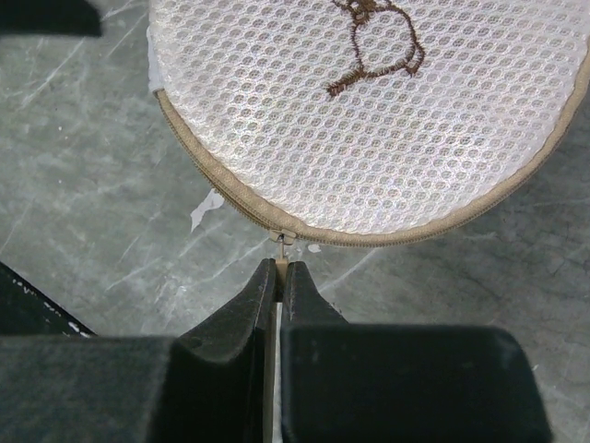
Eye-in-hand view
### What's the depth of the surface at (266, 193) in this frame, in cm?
14.3 centimetres

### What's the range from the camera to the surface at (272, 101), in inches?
5.7 inches

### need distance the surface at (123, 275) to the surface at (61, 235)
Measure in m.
0.066 metres

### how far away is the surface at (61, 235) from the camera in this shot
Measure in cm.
31.3 centimetres

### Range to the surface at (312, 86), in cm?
14.2 centimetres

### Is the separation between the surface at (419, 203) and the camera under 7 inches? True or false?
true

